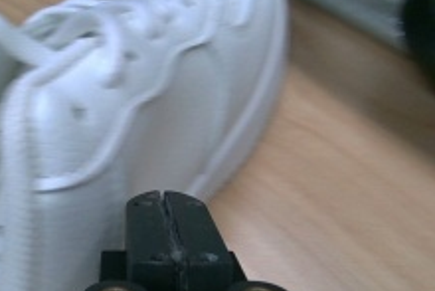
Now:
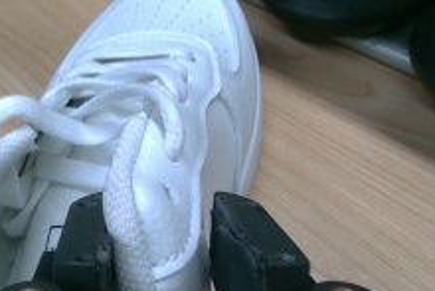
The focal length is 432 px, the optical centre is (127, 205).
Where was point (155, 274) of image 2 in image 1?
moved
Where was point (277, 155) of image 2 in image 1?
[416, 276]
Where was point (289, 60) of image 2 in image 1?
[434, 131]
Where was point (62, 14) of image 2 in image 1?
hidden
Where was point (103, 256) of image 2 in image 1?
moved
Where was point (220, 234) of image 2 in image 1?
on the gripper
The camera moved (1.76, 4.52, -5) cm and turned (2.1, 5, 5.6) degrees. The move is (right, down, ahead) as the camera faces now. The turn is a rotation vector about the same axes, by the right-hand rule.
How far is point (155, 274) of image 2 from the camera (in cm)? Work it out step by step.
Match in image 1: it moved, so can't triangulate
Depth ≈ 8.6 cm
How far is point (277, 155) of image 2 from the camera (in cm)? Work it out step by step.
Match in image 1: (416, 276)
Lens distortion: small
With the camera's turn undone = (416, 276) rotated by (-2.1, -5, -5.6) degrees = (372, 263)
Disparity in y = 263 − 155 = 108 px
Pixels from centre = 263 − 205 = 58 px
Depth = (focal length × move down − pixels from centre × move ahead) / disparity = (432 × 4.52 − 58 × (-5)) / 108 = (1952.64 − (-290)) / 108 = 2242.64 / 108 = 20.8 cm
